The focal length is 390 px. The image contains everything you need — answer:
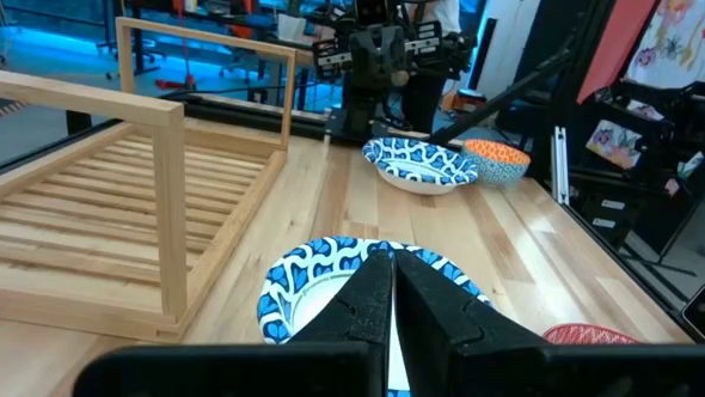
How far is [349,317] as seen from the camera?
66 millimetres

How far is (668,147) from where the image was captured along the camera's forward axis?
73.9 centimetres

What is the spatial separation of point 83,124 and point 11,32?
5.685 m

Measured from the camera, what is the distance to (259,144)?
0.638m

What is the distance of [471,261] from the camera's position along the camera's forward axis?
454mm

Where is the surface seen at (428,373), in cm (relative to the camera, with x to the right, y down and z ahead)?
(1.4, 3.3, 7.2)

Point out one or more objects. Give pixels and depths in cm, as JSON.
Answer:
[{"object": "white bowl", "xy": [329, 280], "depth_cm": 34.9}]

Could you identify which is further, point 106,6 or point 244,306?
point 106,6

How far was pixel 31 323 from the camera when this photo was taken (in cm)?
27.3

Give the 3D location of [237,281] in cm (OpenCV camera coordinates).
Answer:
(-10.5, 7.5, 35.1)

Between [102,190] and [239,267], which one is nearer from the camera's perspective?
[239,267]

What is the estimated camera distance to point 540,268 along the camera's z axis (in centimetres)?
46.8

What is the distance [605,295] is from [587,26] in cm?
48.1

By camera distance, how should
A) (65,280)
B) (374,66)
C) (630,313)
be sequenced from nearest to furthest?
(65,280) < (630,313) < (374,66)

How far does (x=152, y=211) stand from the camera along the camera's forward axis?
430 mm

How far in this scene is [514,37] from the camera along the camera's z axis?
17.407 feet

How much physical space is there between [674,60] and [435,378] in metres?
3.757

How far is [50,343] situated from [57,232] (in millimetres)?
147
